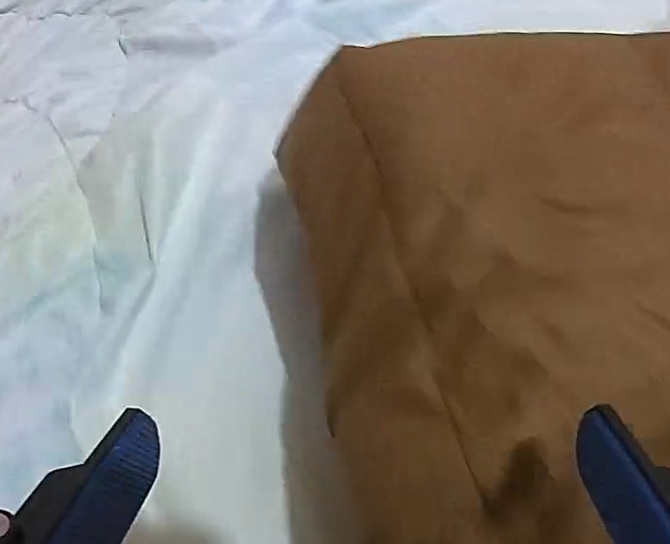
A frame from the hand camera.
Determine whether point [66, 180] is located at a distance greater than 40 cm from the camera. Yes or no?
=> No.
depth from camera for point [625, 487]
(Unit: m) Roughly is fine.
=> 0.08 m.
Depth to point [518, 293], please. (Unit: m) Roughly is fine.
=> I'd estimate 0.16 m.
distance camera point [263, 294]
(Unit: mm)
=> Around 257 mm.
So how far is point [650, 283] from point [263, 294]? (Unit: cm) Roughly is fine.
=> It's about 17 cm.
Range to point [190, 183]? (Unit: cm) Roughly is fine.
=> Point [190, 183] sits about 30 cm away.
